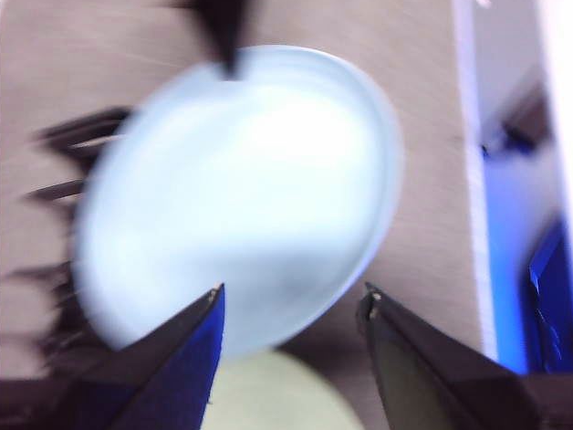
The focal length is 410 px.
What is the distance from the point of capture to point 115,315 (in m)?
0.251

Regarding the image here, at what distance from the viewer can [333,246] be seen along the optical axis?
0.234m

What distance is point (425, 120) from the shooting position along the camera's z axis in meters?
0.299

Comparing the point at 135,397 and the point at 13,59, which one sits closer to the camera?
the point at 135,397

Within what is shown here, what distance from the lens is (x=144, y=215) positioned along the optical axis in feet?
0.907

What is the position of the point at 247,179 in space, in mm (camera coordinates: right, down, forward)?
(-24, -22, 259)

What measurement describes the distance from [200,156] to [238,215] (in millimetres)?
55

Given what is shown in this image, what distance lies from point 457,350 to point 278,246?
0.159 meters

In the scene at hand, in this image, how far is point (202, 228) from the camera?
25.9 cm

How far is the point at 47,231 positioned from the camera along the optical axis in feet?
1.568

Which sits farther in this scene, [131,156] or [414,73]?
[414,73]

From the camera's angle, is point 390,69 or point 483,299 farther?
point 390,69

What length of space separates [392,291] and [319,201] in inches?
3.35

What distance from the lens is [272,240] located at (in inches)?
9.55

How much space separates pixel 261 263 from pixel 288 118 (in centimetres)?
9.3

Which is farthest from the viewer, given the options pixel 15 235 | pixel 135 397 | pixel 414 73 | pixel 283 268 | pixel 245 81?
pixel 15 235

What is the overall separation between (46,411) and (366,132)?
0.720 ft

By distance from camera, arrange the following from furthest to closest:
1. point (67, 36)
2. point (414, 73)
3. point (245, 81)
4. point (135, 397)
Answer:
point (67, 36) → point (414, 73) → point (245, 81) → point (135, 397)

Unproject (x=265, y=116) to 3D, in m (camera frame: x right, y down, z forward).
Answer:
(-0.014, -0.064, 0.269)

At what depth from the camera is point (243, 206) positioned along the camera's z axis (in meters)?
0.254

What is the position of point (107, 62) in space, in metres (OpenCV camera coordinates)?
(-0.221, -0.188, 0.517)

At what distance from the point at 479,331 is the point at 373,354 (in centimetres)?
17.0

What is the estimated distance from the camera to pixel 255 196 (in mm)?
253
